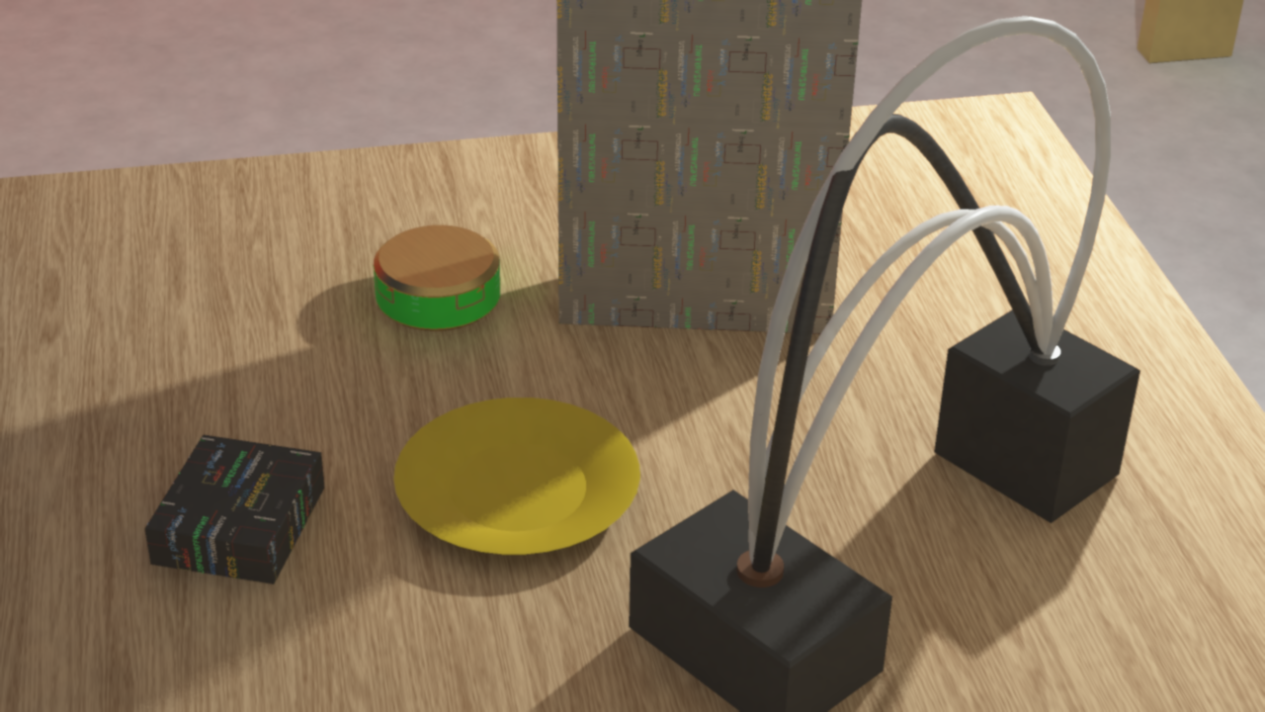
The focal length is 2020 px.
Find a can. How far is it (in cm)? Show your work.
Location: (437, 278)
Edge pixels: (375, 280), (499, 275)
Apparent span = √((499 − 375)² + (280 − 275)²) = 124 px
Actual span ≈ 8.3 cm
Depth = focal length × actual span / apparent span = 2020 × 8.3 / 124 = 135.2 cm
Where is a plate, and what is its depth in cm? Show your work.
Location: (517, 476)
Edge pixels: (394, 475), (639, 475)
Apparent span = 639 − 394 = 245 px
Actual span ≈ 14.6 cm
Depth = focal length × actual span / apparent span = 2020 × 14.6 / 245 = 120.4 cm
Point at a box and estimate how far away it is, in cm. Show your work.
Location: (235, 509)
Edge pixels: (164, 496), (308, 520)
Apparent span = √((308 − 164)² + (520 − 496)²) = 146 px
Actual span ≈ 8.3 cm
Depth = focal length × actual span / apparent span = 2020 × 8.3 / 146 = 114.8 cm
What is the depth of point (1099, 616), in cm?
113.8
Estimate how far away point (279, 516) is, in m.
1.152
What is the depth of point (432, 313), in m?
1.337
